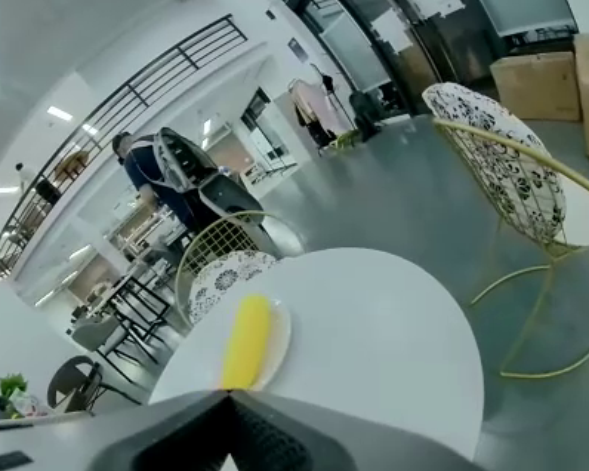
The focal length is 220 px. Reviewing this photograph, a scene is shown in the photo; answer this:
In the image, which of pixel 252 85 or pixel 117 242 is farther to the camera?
pixel 252 85

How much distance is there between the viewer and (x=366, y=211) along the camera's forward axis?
207.4cm

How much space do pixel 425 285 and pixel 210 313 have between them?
0.412 metres

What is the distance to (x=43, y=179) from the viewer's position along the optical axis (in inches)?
115.53

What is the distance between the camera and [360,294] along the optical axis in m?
0.294

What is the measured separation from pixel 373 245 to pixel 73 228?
535.6 cm

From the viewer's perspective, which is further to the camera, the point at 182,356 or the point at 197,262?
the point at 197,262

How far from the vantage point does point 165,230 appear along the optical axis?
4121mm

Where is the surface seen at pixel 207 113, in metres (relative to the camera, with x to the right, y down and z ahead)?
(-1.835, -2.915, 4.820)

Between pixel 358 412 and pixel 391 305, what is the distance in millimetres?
125

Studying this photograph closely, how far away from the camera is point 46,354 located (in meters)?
1.526

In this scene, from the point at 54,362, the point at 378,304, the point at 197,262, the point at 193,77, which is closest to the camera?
the point at 378,304

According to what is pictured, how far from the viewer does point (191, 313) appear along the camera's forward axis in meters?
0.768

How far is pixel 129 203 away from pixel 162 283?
82.59 inches

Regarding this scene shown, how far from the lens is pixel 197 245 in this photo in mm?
942

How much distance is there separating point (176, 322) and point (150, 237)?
262.9 centimetres

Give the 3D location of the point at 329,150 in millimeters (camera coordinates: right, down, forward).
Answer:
(691, -1624, 4423)

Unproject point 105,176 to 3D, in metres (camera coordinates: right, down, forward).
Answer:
(-3.653, -1.393, 3.555)

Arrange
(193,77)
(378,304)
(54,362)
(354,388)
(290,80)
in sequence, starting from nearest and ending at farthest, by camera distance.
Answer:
(354,388) < (378,304) < (54,362) < (193,77) < (290,80)

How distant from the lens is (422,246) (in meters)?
1.350

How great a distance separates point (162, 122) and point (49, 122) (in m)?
2.461

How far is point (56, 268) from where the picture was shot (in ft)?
10.522

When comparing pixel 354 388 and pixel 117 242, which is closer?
pixel 354 388
